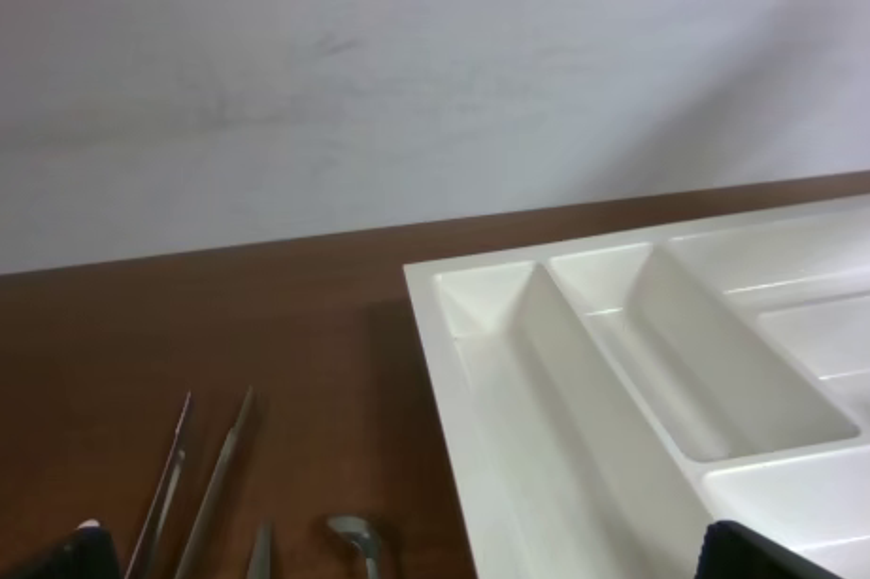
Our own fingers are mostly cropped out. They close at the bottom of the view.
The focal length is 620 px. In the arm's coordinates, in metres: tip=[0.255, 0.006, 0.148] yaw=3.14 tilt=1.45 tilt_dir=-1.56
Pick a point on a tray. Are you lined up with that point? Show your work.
Tray: at (740, 366)
Spot straight below the gripper: below the image
Gap right in the image ≈ 0.168 m
Gap up in the image ≈ 0.212 m
Image right, in the arm's axes = (cos(yaw), sin(yaw)) = (cos(3.14), sin(3.14)) = (-1.000, 0.002)
Image up, in the arm's axes = (-sin(yaw), cos(yaw)) = (-0.002, -1.000)
Move = gap right × image right + gap up × image up = 0.168 × (-1.000, 0.002) + 0.212 × (-0.002, -1.000) = (-0.168, -0.212) m
New position = tip + move = (0.255, 0.006) + (-0.168, -0.212) = (0.087, -0.206) m
Length of the move = √((-0.168)² + (-0.212)²) = 0.270 m
Lined up (within 0.02 m)? 0.270 ≥ 0.02, so no
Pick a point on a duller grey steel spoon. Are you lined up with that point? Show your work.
Duller grey steel spoon: at (355, 529)
Spot straight below the gripper: below the image
Gap right in the image ≈ -0.044 m
Gap up in the image ≈ 0.140 m
Image right, in the arm's axes = (cos(yaw), sin(yaw)) = (cos(3.14), sin(3.14)) = (-1.000, 0.002)
Image up, in the arm's axes = (-sin(yaw), cos(yaw)) = (-0.002, -1.000)
Move = gap right × image right + gap up × image up = -0.044 × (-1.000, 0.002) + 0.140 × (-0.002, -1.000) = (0.044, -0.140) m
New position = tip + move = (0.255, 0.006) + (0.044, -0.140) = (0.299, -0.134) m
Length of the move = √(0.044² + (-0.140)²) = 0.147 m
Lined up (within 0.02 m)? 0.147 ≥ 0.02, so no
